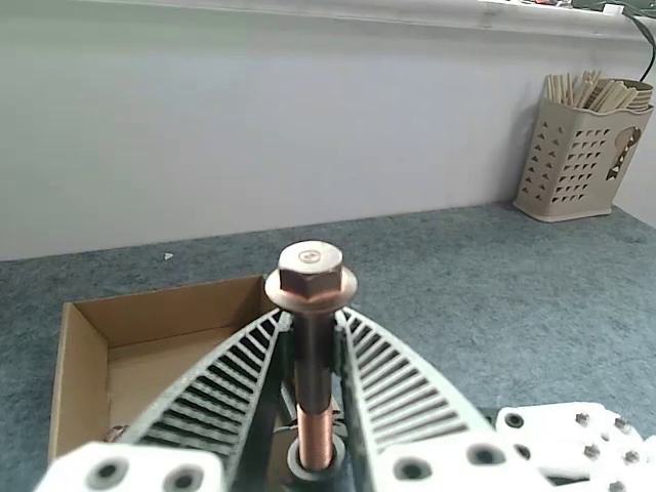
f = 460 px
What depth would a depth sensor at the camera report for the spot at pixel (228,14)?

I'd say 41.5 cm.

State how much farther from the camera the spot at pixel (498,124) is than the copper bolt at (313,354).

The spot at pixel (498,124) sits 48.5 cm further back.

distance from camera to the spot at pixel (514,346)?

Depth: 41.2 cm.

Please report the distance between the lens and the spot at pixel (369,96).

It's roughly 51.1 cm from the lens.

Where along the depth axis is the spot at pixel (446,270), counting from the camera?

Roughly 51.3 cm.

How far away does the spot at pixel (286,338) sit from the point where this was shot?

The spot at pixel (286,338) sits about 11.9 cm away.

